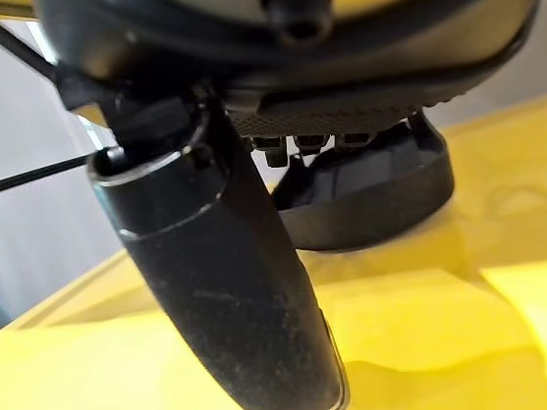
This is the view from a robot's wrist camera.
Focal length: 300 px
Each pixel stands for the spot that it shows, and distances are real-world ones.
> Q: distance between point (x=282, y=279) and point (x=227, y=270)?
1.2 centimetres.
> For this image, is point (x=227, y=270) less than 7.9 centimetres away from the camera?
Yes.
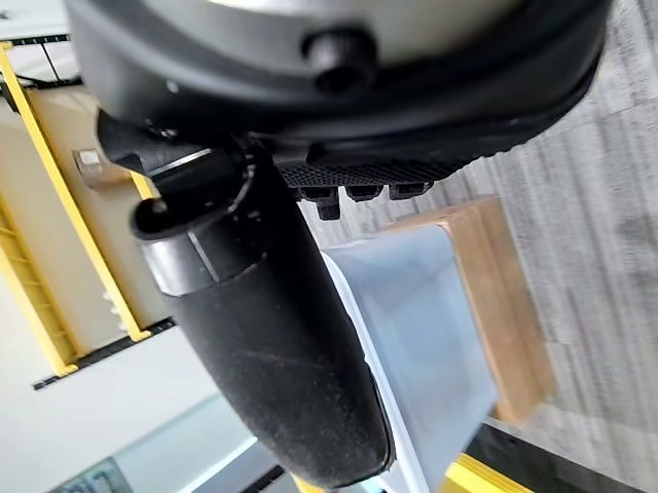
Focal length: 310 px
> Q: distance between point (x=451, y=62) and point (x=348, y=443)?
7.9 centimetres.
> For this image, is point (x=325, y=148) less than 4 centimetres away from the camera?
No.
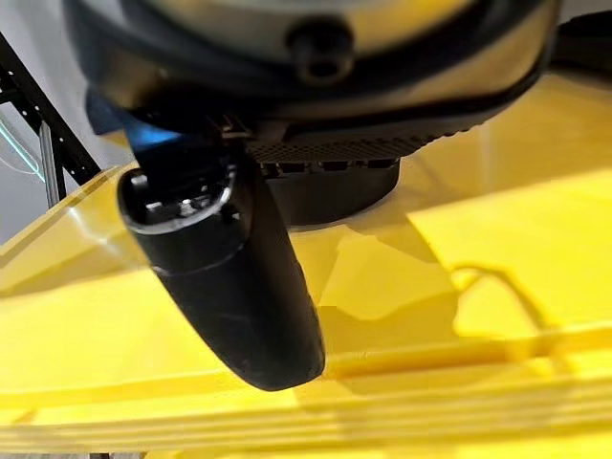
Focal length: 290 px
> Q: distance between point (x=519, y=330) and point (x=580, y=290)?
3.2 centimetres.
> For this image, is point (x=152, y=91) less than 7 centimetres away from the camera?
Yes.
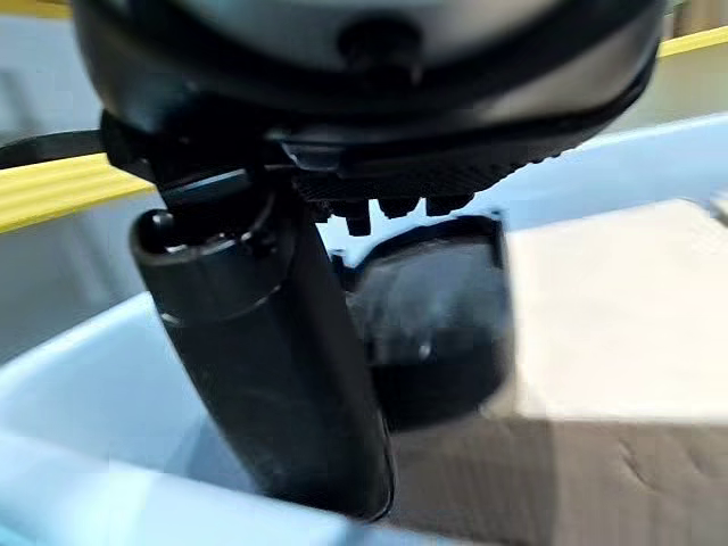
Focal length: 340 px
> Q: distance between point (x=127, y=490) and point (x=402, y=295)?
13.6 centimetres.
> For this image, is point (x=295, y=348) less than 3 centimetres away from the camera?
No.
